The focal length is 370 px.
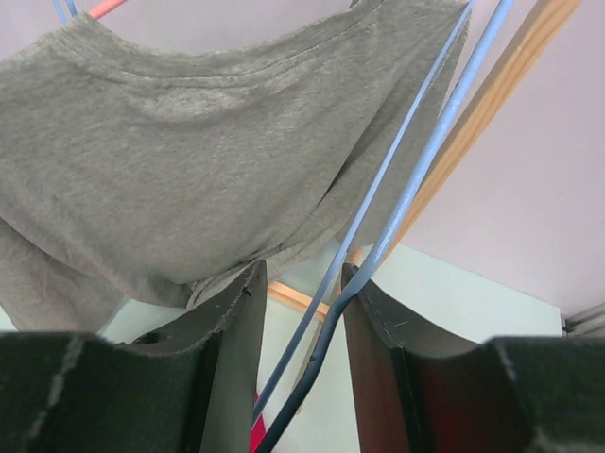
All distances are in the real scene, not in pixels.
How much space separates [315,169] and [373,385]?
0.987ft

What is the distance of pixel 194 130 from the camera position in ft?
0.902

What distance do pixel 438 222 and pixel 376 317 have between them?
0.539 meters

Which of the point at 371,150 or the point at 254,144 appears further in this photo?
the point at 371,150

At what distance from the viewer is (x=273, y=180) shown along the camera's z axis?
14.22 inches

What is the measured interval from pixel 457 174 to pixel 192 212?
1.171ft

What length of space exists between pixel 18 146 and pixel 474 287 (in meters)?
0.655

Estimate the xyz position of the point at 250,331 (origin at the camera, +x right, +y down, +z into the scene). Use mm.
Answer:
(-16, 30, 107)

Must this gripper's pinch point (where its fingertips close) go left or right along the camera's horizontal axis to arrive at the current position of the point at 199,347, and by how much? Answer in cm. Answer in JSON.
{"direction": "left", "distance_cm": 1.9}

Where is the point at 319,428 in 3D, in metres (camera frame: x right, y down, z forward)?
(0.017, 0.259, 0.476)

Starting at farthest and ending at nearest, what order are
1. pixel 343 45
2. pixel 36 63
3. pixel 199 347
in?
pixel 343 45 → pixel 36 63 → pixel 199 347

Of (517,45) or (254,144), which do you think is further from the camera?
(254,144)

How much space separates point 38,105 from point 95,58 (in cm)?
4.3

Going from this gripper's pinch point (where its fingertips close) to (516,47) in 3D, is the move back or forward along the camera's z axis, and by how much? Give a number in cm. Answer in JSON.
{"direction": "forward", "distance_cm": 5.5}

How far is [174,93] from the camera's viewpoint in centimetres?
24.3

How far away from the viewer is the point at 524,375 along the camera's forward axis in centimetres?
3.2

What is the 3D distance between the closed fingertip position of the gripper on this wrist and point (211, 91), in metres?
0.165

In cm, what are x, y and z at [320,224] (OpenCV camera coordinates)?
(1.6, -0.6, 43.3)

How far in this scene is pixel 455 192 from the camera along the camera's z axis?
53.4 cm

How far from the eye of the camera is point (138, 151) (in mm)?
268

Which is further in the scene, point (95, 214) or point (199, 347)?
point (95, 214)

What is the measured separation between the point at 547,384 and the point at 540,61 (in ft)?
1.441

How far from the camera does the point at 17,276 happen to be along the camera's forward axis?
29.0 centimetres

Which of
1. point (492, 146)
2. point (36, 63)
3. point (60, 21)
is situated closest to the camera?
point (36, 63)

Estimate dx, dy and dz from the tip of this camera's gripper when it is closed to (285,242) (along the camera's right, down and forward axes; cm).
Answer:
(-2.4, -0.1, 30.2)

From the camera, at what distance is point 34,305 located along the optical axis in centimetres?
32.6

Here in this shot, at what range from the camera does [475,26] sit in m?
0.360
